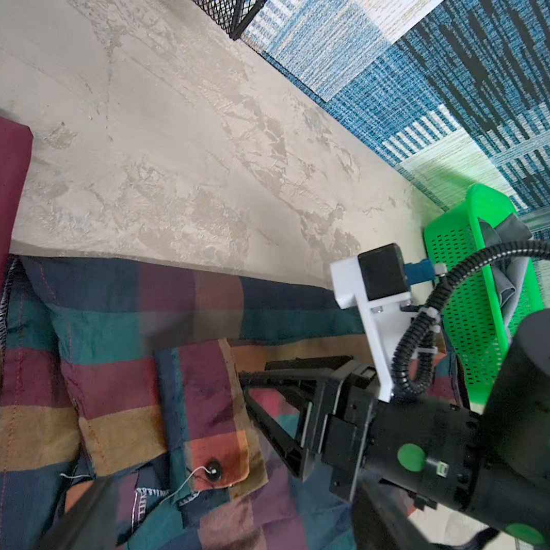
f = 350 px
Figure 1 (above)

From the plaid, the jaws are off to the right as seen in the photo.
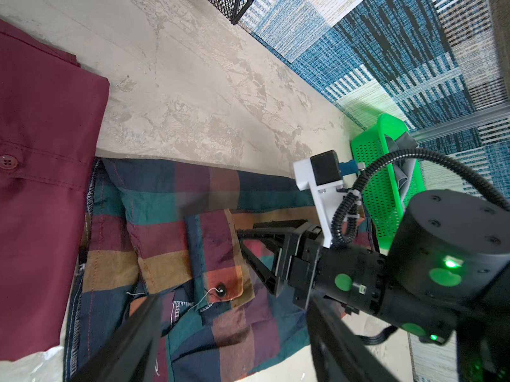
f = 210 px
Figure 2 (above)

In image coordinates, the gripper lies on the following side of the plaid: right.
